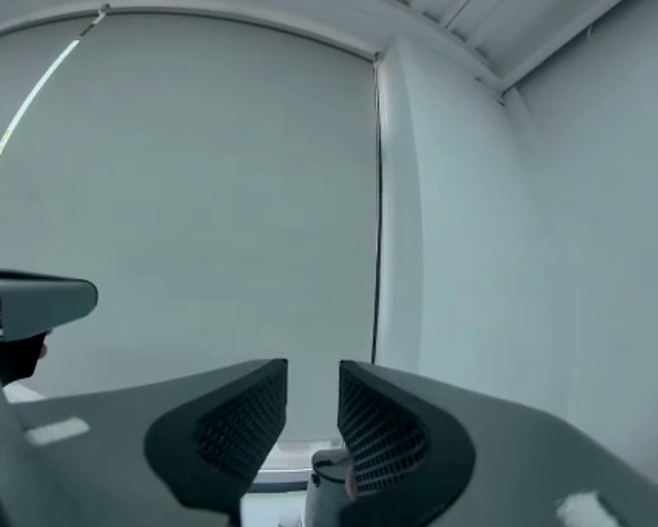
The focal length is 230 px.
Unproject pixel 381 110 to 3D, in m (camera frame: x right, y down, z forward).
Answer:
(0.270, -0.753, 1.009)

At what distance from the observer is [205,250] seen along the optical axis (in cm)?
65.9

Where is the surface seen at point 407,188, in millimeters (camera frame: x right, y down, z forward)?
(288, -268, 803)

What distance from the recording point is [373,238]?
87.8 cm

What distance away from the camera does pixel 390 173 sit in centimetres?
90.3

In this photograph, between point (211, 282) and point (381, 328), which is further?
point (381, 328)

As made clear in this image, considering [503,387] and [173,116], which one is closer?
[173,116]

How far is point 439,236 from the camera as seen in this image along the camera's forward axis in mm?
731

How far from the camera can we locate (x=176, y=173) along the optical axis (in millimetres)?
657

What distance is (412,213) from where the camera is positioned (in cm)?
76.5

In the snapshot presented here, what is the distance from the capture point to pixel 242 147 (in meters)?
0.75

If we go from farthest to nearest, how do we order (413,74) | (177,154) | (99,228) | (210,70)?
1. (413,74)
2. (210,70)
3. (177,154)
4. (99,228)

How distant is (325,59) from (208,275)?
122.3 centimetres

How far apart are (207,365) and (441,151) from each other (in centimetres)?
111.2

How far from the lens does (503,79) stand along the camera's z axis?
1.13 metres

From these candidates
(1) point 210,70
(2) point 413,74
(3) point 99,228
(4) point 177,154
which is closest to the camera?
(3) point 99,228

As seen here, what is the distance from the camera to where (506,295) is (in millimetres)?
828

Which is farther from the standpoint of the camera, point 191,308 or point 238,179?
point 238,179

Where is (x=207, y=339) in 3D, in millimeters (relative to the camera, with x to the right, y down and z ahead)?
(-353, 229, 617)

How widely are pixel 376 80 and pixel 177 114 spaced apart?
3.381 feet

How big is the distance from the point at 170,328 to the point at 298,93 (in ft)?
3.46

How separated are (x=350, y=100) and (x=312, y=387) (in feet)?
4.01

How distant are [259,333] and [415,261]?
0.53 meters
